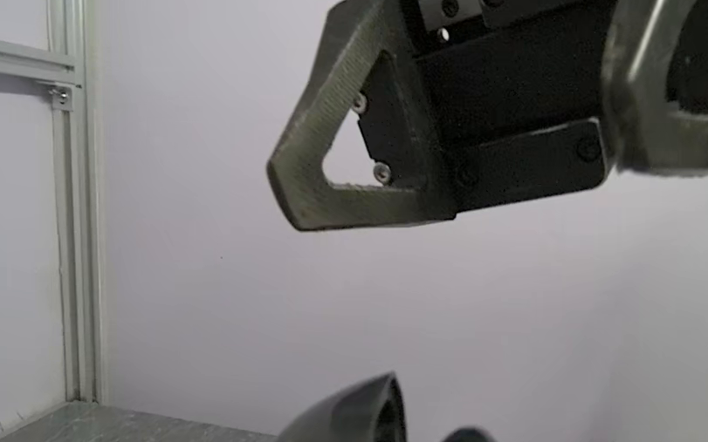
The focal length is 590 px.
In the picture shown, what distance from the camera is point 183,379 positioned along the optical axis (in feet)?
2.764

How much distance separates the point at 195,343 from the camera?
0.833 m

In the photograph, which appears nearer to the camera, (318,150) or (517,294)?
(318,150)

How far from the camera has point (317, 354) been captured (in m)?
0.783

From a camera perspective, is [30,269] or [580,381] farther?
[30,269]

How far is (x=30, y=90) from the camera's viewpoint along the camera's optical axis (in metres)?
0.793

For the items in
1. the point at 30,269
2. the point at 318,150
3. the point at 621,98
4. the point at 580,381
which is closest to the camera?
the point at 621,98

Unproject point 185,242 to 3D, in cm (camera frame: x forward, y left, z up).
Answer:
(82.4, 20.8, -3.3)

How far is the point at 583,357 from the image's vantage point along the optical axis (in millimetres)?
688

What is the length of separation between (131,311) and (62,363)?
10.8 cm

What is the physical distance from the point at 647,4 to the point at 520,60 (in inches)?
3.06

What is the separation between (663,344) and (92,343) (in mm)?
755

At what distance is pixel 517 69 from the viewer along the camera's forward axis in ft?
0.574

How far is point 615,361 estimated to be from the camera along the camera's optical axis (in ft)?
2.225

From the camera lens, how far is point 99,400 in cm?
87.4

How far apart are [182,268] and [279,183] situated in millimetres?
730

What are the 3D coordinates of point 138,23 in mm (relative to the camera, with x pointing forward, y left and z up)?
(812, 248, 216)

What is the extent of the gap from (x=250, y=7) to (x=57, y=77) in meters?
0.236

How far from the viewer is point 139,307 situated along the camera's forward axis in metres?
0.852

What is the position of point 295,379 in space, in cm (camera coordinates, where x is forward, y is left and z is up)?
(79.6, 7.2, -20.1)

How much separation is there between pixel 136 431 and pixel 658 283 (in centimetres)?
65.2

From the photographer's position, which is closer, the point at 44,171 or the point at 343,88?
the point at 343,88

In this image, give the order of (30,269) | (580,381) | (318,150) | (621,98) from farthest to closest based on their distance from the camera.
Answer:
(30,269) → (580,381) → (318,150) → (621,98)
